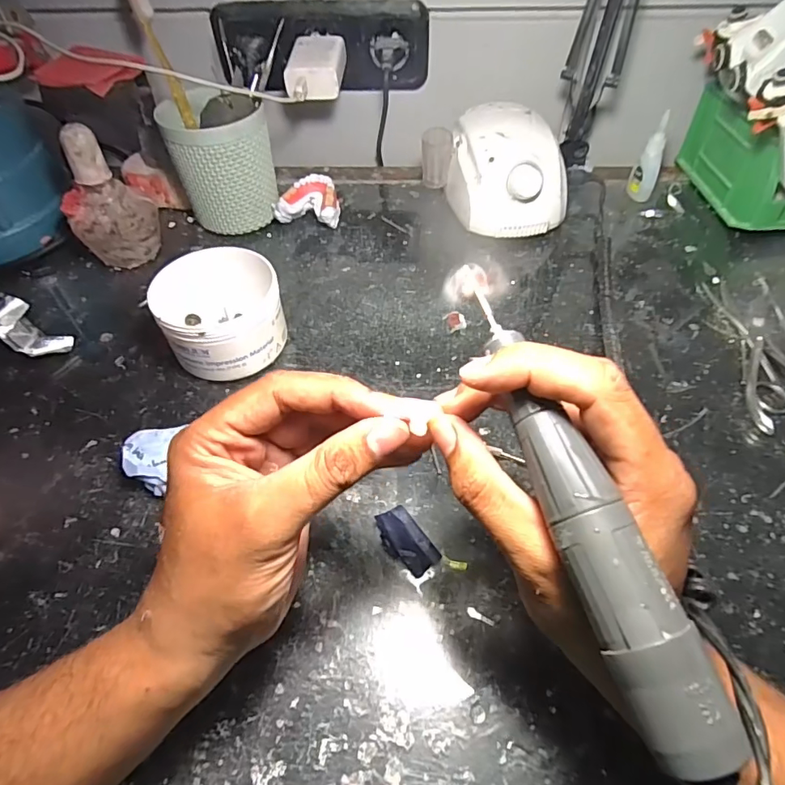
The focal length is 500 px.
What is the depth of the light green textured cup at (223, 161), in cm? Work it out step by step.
Edge pixels: (197, 87), (257, 231)
True size ≈ 15.3 cm
Size in pixels = √((257 - 197)² + (231 - 87)²) = 156 px
Distance = focal length × true size / size in pixels = 500 × 15.3 / 156 = 49.0 cm
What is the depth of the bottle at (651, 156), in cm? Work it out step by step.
Edge pixels: (669, 110), (633, 200)
True size ≈ 10.0 cm
Size in pixels = √((669 - 633)² + (200 - 110)²) = 97 px
Distance = focal length × true size / size in pixels = 500 × 10.0 / 97 = 51.5 cm
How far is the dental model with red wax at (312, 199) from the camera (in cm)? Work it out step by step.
Edge pixels: (273, 207), (340, 207)
True size ≈ 7.0 cm
Size in pixels = 340 - 273 = 67 px
Distance = focal length × true size / size in pixels = 500 × 7.0 / 67 = 52.2 cm
